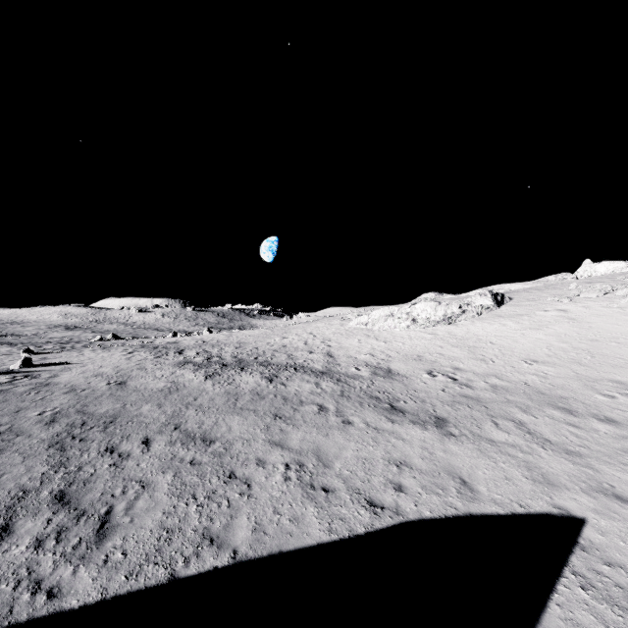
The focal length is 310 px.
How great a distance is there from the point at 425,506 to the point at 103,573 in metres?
7.22

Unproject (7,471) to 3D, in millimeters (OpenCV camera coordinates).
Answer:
(-8423, 4326, 8625)

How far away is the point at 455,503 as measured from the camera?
27.1 ft

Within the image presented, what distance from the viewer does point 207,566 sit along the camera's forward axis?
6.21 meters

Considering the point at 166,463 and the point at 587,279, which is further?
the point at 587,279

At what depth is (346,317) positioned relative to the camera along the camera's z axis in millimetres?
43531

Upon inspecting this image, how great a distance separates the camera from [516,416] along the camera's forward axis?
13.2 meters

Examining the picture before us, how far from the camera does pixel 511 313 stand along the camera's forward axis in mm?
28094

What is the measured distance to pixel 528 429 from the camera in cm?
1212

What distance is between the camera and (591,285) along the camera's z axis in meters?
30.9

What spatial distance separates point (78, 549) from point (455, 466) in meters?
9.89

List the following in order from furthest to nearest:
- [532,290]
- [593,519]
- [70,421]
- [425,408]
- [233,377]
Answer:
[532,290], [233,377], [425,408], [70,421], [593,519]

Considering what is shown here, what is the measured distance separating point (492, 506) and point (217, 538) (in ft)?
22.6

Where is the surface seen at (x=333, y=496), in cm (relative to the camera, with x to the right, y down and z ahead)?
(51, 489, 843)

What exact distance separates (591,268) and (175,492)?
158 feet

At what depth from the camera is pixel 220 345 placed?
32812 millimetres

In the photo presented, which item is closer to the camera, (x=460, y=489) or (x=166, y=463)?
(x=460, y=489)

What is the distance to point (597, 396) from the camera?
1425 cm

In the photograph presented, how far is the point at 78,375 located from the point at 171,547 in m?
15.9

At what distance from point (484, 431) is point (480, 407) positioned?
7.47 ft

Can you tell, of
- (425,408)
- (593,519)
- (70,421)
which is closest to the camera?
(593,519)

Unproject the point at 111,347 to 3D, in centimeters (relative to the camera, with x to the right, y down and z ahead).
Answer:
(-2249, 376, 3484)

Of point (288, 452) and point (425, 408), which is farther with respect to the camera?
point (425, 408)
